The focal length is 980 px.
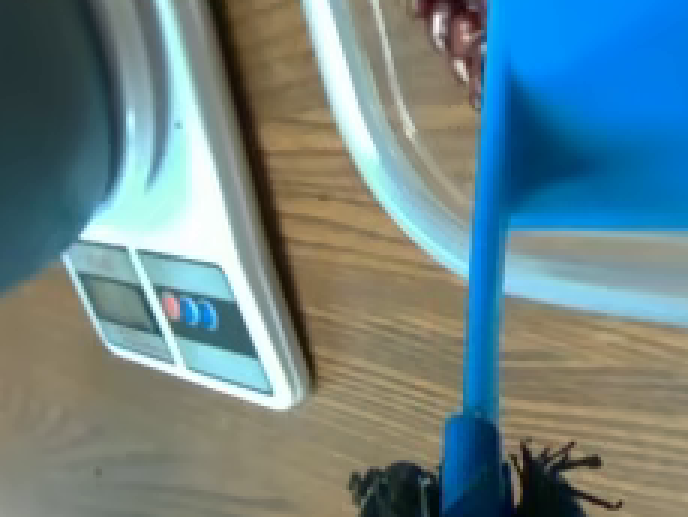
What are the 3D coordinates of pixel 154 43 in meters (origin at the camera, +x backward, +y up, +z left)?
(-0.326, 0.071, 0.060)

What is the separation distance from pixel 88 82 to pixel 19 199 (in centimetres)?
4.1

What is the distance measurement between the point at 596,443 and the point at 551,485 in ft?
0.637

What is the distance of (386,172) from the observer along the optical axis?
0.180 metres

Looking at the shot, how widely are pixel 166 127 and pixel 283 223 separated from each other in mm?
52

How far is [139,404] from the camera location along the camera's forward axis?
1.698ft

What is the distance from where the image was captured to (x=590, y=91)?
0.108m

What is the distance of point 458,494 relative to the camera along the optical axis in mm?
80

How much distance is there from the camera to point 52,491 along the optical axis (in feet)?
2.236

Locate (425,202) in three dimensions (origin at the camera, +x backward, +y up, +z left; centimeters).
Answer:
(-17.9, 1.0, -1.5)

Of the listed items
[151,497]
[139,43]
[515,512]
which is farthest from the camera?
[151,497]

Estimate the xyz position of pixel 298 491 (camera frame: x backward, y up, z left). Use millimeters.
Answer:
(-417, -94, 16)

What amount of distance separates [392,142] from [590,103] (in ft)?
0.249

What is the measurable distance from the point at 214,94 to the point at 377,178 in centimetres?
16.4

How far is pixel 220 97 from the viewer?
33.7 cm

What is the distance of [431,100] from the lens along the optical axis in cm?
18.4

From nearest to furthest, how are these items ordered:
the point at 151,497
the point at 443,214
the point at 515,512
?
the point at 515,512 → the point at 443,214 → the point at 151,497

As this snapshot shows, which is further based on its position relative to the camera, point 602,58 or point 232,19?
point 232,19

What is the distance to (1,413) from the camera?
71.2 centimetres

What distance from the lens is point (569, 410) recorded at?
273 millimetres

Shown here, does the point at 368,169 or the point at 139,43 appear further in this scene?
the point at 139,43

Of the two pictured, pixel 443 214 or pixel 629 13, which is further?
pixel 443 214

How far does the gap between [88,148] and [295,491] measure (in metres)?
0.174
